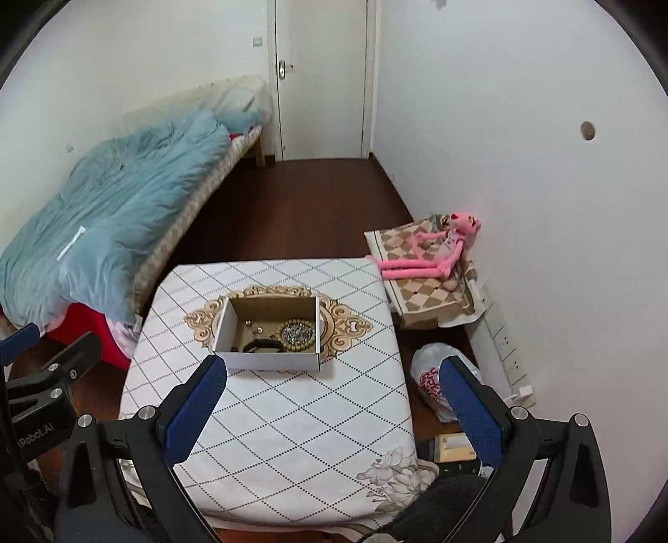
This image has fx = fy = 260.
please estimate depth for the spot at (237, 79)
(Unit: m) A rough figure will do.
1.63m.
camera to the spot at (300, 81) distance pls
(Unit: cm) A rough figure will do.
178cm.
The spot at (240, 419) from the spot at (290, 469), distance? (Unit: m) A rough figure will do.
0.12m.
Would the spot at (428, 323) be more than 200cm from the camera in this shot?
No.
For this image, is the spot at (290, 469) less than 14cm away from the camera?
No.
